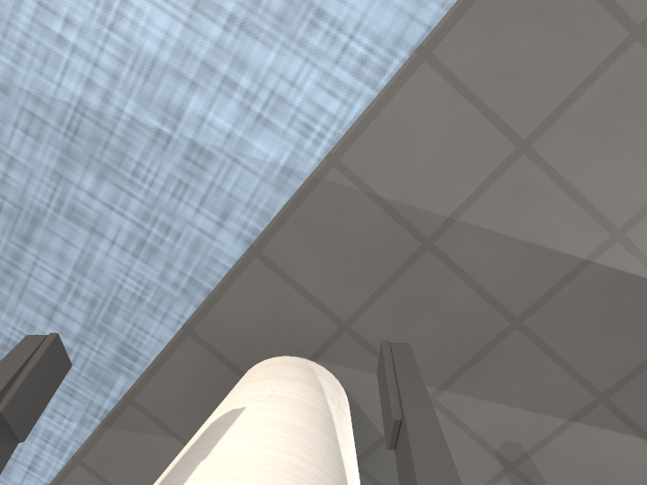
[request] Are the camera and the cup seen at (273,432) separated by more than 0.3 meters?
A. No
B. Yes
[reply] A.
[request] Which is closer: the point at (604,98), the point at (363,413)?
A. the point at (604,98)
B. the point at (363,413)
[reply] A.
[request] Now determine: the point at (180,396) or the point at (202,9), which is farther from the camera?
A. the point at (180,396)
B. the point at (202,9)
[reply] A.
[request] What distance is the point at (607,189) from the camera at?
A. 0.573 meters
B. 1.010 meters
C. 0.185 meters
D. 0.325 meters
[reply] C.
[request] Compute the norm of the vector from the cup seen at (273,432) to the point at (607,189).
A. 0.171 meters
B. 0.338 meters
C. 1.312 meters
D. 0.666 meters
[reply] A.
